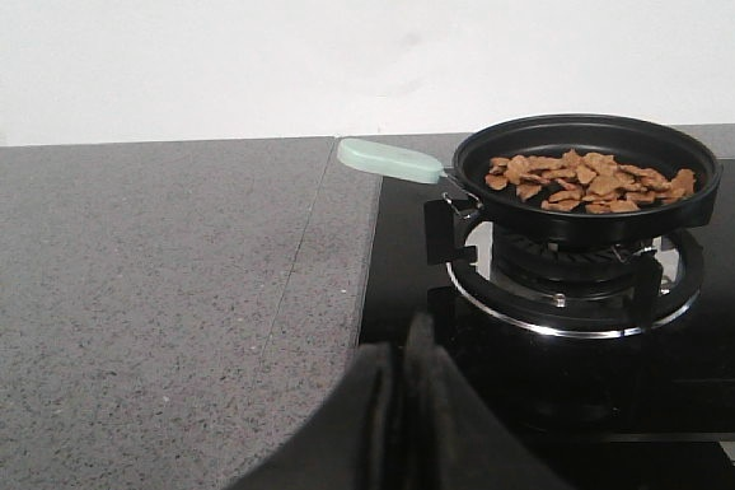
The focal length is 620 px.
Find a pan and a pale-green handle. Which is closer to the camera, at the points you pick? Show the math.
Pan: pixel (637, 141), depth ≈ 46.8 cm
Pale-green handle: pixel (371, 157), depth ≈ 35.8 cm
Compare the depths: 35.8 < 46.8
Closer to the camera: pale-green handle
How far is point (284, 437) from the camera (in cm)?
33.9
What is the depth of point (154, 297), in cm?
45.5
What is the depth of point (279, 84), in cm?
67.3
